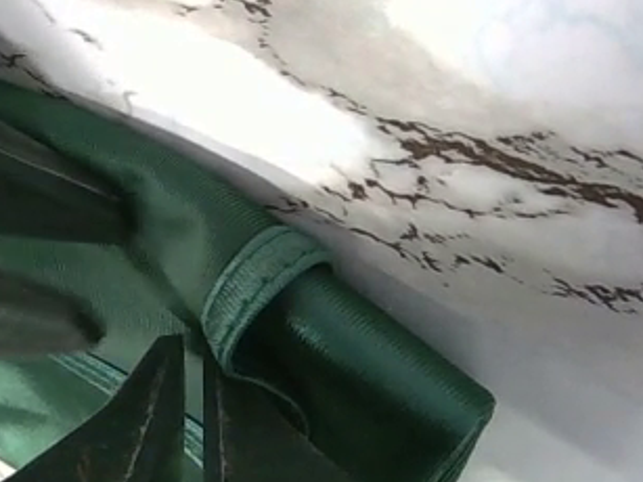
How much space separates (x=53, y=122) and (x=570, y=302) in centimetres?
8.2

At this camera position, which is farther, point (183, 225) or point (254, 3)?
point (183, 225)

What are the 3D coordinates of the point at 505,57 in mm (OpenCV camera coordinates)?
(18, -18, 84)

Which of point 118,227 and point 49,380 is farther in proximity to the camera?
point 49,380

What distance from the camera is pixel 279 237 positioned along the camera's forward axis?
0.114 m

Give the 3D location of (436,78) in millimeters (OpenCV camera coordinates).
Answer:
(12, -17, 90)

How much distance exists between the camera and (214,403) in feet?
0.365

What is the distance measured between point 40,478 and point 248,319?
1.51 inches

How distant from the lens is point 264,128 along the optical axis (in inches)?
4.31

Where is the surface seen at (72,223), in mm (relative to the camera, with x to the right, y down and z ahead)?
(-39, -3, 126)

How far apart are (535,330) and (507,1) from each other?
0.044 m

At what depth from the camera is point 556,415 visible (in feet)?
0.381

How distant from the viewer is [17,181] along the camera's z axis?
12.0 cm

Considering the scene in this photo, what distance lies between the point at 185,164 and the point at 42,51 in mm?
30

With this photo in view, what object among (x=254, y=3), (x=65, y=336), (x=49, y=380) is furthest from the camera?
(x=49, y=380)

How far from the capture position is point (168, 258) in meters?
0.124

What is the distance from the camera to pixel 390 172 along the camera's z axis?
0.337ft

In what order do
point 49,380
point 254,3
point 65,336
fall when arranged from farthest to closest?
1. point 49,380
2. point 65,336
3. point 254,3

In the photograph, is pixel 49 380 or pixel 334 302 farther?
pixel 49 380

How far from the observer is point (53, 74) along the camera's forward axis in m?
0.127

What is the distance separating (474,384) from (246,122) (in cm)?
4.7

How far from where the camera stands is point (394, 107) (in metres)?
0.095

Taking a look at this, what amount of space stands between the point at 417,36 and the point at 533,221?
0.082 feet
